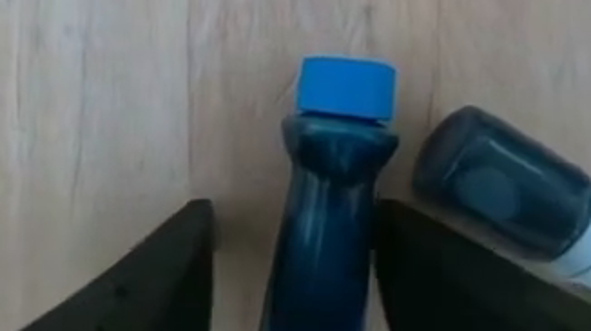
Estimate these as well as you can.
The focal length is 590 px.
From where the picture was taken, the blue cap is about 8.6 cm away.
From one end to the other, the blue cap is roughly 1.4 cm.
